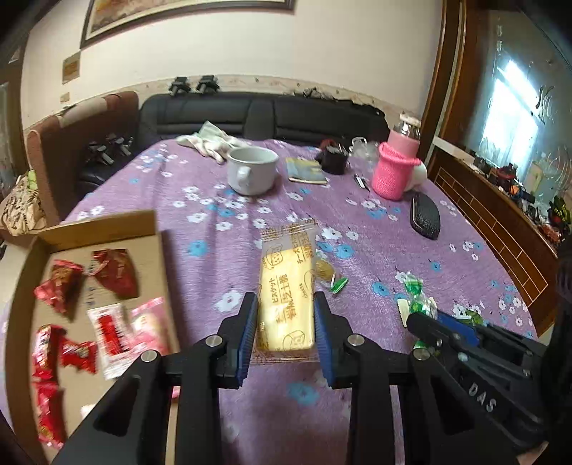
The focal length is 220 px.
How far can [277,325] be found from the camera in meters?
0.109

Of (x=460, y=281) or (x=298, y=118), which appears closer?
(x=460, y=281)

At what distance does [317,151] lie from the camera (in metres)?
0.576

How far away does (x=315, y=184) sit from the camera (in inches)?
17.05

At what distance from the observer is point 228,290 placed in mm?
214

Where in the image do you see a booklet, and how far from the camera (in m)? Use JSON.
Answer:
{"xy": [306, 171], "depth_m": 0.460}

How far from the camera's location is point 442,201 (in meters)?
0.486

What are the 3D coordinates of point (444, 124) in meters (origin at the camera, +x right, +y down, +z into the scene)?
(1.050, -0.763, 1.012)

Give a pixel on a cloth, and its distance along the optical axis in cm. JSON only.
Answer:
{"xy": [211, 143], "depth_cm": 46.3}

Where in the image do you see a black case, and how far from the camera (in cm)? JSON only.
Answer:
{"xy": [424, 216], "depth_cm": 34.0}

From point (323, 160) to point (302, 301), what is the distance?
450 mm

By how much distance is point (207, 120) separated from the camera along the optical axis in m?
1.194

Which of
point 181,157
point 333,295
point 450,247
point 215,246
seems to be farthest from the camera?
point 181,157

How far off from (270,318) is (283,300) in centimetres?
1.2

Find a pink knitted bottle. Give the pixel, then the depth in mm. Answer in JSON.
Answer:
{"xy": [395, 168], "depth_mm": 393}

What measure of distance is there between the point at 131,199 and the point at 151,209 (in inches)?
4.66

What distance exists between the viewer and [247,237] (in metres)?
0.277

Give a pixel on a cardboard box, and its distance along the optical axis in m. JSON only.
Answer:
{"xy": [104, 229], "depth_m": 0.212}

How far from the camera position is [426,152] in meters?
1.325

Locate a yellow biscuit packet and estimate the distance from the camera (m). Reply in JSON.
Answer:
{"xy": [288, 297], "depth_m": 0.118}

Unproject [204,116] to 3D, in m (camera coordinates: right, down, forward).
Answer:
(-0.511, -0.792, 1.177)

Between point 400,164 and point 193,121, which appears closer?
point 400,164

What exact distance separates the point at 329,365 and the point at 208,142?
0.526 metres
